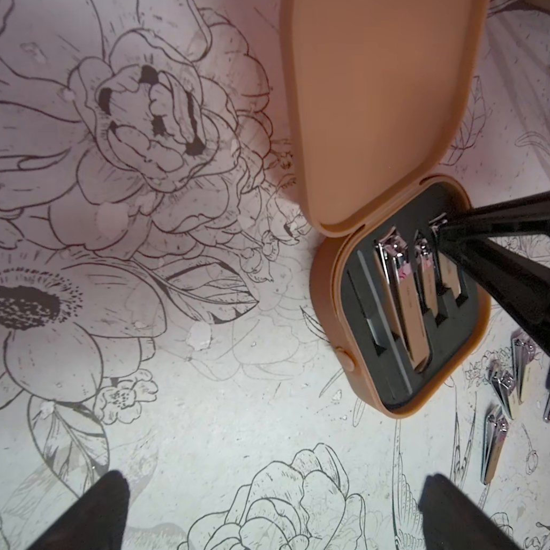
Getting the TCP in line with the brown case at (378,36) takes 4.3 cm right and 11.0 cm up.
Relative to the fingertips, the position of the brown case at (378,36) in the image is higher.
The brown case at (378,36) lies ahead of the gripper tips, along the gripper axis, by 12.0 cm.
